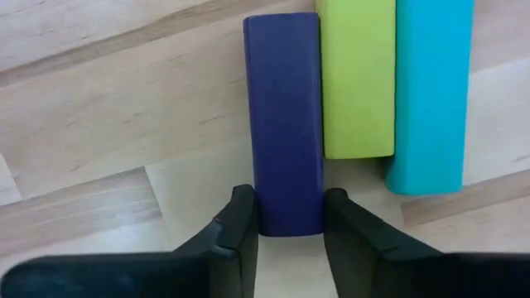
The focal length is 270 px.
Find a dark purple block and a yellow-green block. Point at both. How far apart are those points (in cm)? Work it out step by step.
Dark purple block: pixel (282, 42), depth: about 8.4 cm
Yellow-green block: pixel (358, 21), depth: about 8.1 cm
Gap in the image plane: about 2.4 cm
Depth gap = 8.4 - 8.1 = 0.3 cm
Straight-line distance = sqrt(gap in the image plane^2 + depth gap^2) = sqrt(2.4^2 + 0.3^2) = 2.4 cm
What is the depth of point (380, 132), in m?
0.09
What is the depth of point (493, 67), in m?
0.10
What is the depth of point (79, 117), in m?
0.10
